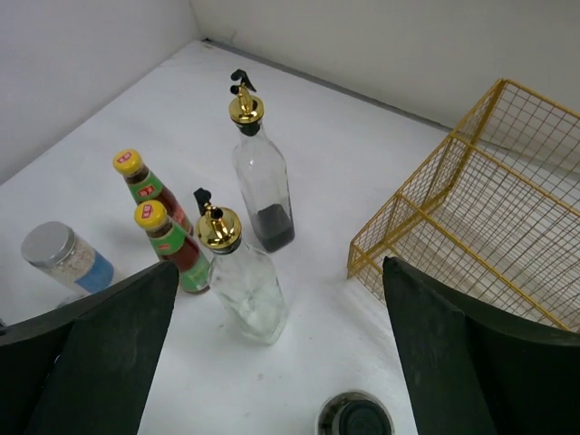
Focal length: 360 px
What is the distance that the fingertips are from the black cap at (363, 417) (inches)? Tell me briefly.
Around 5.0 in to the black cap at (363, 417).

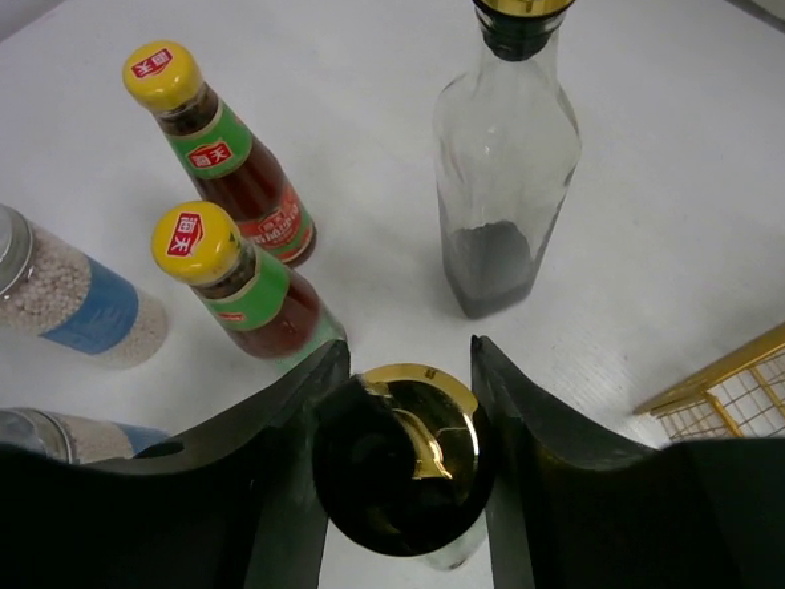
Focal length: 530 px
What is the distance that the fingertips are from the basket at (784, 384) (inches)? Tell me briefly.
Around 12.3 in to the basket at (784, 384).

